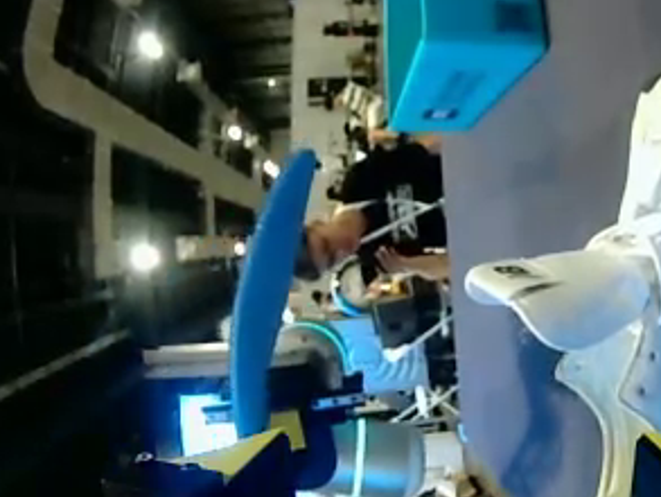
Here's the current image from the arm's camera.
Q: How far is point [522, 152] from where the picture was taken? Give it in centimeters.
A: Maybe 56.0 cm.
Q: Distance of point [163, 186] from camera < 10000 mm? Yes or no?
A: yes
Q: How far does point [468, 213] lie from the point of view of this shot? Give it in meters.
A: That's 0.852 m.
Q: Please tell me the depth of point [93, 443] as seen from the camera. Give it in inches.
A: I'd estimate 221.4 in.
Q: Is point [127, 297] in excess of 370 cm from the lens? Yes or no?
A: yes
